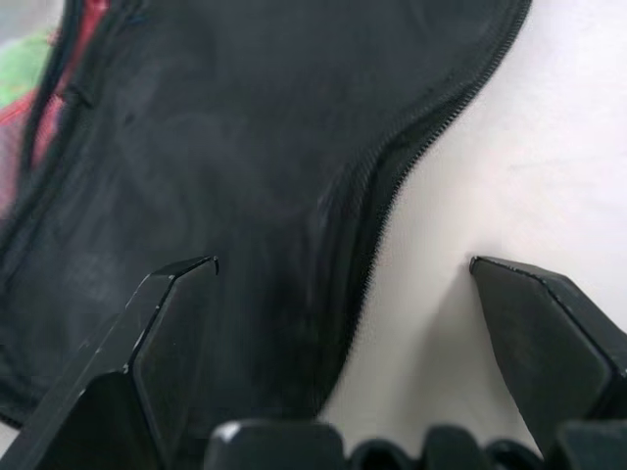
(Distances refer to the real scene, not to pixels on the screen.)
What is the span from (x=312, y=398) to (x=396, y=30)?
11.9 cm

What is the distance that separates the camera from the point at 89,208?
15.8 centimetres

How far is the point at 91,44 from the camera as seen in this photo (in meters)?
0.19

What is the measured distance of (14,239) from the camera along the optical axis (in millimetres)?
160

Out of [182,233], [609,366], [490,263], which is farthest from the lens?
[182,233]

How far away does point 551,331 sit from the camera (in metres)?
0.07

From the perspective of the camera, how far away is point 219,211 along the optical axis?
0.13m

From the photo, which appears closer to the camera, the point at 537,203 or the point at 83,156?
the point at 537,203

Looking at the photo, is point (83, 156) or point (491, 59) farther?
point (83, 156)

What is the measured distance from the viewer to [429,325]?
103 mm

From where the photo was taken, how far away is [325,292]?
10.9 cm

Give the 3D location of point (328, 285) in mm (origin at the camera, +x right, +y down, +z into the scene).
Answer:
(4, 13, 109)

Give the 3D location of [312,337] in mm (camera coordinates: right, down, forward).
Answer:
(0, 28, 107)

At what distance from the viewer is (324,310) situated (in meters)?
0.11

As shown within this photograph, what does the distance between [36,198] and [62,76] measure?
6.6cm

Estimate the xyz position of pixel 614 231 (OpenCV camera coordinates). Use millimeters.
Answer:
(76, -2, 97)

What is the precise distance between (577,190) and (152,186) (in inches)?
5.60

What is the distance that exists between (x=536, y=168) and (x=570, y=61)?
0.03m

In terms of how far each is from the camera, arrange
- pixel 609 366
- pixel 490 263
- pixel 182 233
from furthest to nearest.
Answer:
pixel 182 233 → pixel 490 263 → pixel 609 366

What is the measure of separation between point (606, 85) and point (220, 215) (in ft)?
0.40

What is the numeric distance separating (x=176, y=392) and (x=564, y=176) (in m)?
0.11

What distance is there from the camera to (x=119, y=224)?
15.1cm
